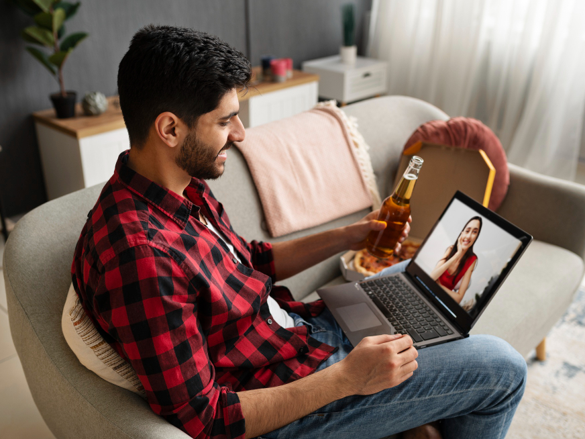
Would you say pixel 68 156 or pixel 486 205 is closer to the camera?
pixel 486 205

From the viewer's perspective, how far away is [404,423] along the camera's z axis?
1.03 m

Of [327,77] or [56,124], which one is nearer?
[56,124]

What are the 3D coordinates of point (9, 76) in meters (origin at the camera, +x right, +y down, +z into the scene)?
(-1.35, -0.69, 2.45)

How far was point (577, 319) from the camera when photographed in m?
2.03

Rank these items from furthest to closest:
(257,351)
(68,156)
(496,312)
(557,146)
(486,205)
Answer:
1. (557,146)
2. (68,156)
3. (486,205)
4. (496,312)
5. (257,351)

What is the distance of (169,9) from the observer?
2.89 m

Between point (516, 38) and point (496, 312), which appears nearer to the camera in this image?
point (496, 312)

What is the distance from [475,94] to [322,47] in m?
1.18

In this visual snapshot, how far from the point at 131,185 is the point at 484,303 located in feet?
2.52

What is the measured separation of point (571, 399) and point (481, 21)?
8.16 ft

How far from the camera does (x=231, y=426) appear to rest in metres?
0.87

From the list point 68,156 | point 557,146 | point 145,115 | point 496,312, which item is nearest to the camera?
point 145,115

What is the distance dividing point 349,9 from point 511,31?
1052 millimetres

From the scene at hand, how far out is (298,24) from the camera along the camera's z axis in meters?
3.61

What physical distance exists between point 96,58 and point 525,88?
261 centimetres

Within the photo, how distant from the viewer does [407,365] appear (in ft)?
3.17

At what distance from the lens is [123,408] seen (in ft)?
2.90

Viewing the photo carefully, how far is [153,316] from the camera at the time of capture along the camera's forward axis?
0.79 m

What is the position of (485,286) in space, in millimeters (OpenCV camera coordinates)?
(427, 149, 1123)

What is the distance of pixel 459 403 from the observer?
1035mm

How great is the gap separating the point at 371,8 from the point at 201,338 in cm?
371

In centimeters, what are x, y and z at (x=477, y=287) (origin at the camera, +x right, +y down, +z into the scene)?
(42, 15, 114)
